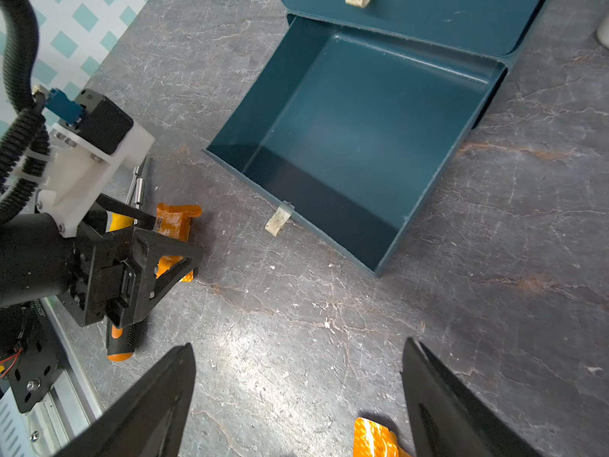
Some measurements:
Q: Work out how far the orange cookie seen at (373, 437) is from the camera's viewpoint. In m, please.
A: 0.192
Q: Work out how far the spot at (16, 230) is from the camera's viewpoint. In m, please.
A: 0.154
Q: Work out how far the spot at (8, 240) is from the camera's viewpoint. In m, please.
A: 0.149
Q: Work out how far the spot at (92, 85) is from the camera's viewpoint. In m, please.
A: 0.438
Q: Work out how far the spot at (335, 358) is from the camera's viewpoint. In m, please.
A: 0.221
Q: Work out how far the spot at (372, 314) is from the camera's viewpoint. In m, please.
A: 0.222
